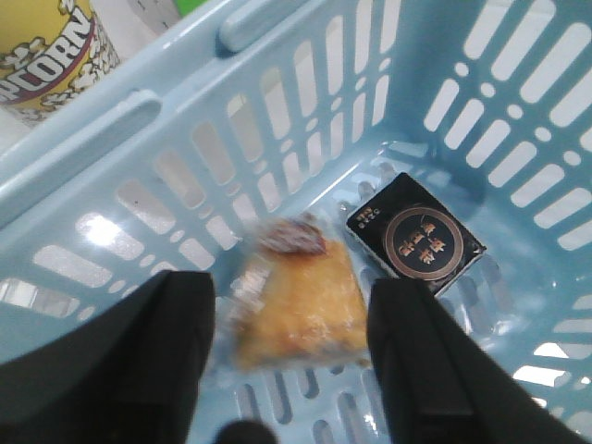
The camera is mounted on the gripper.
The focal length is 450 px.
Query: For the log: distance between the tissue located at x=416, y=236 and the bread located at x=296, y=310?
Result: Around 9.6 cm.
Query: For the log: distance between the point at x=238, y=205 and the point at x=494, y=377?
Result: Around 20.1 cm.
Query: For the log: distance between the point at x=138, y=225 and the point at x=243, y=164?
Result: Around 6.0 cm.
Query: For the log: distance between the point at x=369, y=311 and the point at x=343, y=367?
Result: Around 19.1 cm.
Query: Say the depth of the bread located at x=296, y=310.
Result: Around 24.7 cm.
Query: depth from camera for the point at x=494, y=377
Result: Around 7.8 cm.
